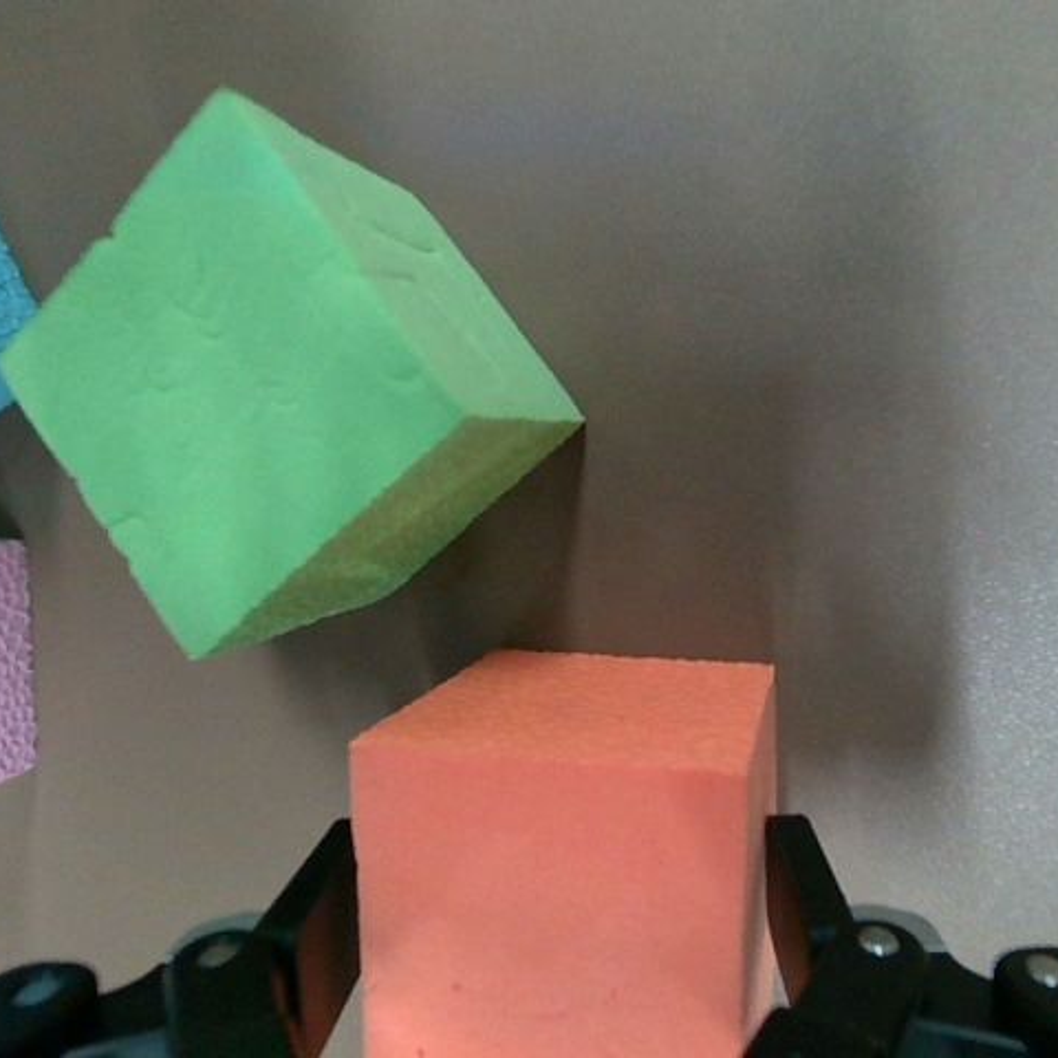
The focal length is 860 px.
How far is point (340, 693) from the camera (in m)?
0.189
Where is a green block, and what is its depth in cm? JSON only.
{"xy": [274, 375], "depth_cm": 11.9}
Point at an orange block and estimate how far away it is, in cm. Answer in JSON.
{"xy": [563, 810], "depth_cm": 11.7}
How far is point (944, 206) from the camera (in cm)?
15.0
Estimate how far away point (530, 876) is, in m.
0.119
